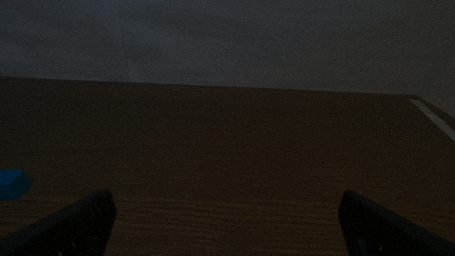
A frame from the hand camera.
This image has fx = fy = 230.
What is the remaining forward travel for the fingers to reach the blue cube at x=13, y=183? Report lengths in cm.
That'd be 14.4 cm.
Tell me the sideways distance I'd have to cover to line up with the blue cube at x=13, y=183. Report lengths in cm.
Roughly 26.8 cm left.
